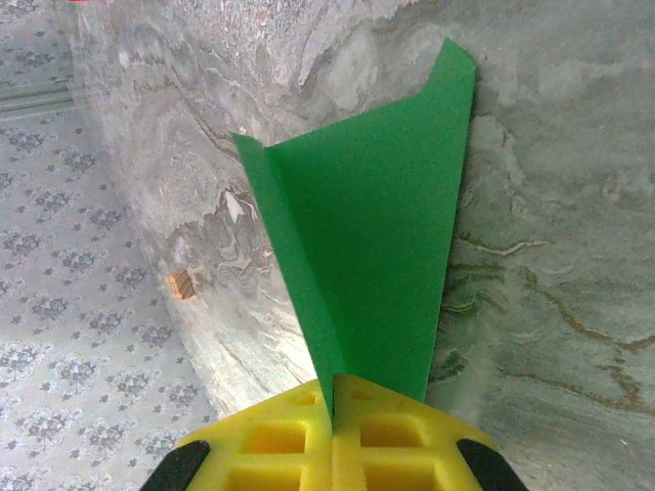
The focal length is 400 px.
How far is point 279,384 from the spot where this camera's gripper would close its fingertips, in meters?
0.204

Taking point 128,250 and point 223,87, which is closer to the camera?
point 223,87

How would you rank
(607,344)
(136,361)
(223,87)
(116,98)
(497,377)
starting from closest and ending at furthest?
(607,344) < (497,377) < (223,87) < (116,98) < (136,361)

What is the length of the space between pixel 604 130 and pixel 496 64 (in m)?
0.023

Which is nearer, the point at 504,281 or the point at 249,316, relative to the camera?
the point at 504,281

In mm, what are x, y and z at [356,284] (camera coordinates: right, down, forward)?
(9, 12, 124)

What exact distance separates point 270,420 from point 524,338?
63 mm

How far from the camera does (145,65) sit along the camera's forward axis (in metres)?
0.266

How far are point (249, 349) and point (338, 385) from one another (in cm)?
25.0

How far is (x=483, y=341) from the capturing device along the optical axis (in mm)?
107

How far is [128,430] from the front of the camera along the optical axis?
64.9cm

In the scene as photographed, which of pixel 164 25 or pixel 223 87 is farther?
pixel 164 25

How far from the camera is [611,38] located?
61mm

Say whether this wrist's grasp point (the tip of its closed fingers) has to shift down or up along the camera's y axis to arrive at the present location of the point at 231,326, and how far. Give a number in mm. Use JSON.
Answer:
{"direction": "down", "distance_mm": 33}

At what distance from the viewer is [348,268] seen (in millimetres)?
124

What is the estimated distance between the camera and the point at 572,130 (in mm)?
70

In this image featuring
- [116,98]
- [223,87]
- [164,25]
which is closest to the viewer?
[223,87]

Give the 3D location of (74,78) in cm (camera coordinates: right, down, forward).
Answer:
(-38.0, -25.0, 59.0)

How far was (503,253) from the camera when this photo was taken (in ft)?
0.301

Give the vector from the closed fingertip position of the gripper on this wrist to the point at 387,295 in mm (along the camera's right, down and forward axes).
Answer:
(16, -21, 25)

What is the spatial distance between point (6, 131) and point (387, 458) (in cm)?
84.7

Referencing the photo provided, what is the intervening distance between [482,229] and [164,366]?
712 mm

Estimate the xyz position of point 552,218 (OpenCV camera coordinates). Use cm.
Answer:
(4.4, -0.5, 7.9)

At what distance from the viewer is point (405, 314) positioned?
0.387 feet

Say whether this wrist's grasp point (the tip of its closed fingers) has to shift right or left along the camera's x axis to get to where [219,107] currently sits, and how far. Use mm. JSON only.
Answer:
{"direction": "left", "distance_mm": 54}

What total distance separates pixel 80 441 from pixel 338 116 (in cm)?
72.1

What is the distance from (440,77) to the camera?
0.284ft
